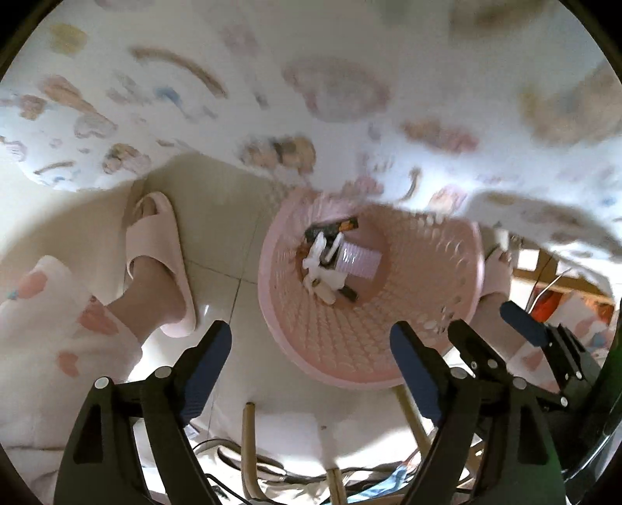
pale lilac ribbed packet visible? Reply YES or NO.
YES
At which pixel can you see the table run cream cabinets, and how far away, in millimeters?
I don't see the table run cream cabinets anywhere in the frame.
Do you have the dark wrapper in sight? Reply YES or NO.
YES
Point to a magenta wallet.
I can't find the magenta wallet in this picture.
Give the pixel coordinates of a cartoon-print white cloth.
(311, 78)
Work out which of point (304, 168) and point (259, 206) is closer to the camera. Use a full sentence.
Out of point (304, 168) and point (259, 206), closest to the camera is point (304, 168).
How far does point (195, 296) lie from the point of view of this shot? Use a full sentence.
The z-distance from the camera to point (195, 296) is 413 mm.
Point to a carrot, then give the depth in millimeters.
I don't see any carrot in this image.
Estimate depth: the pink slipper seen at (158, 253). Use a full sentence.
The depth of the pink slipper seen at (158, 253) is 339 mm.
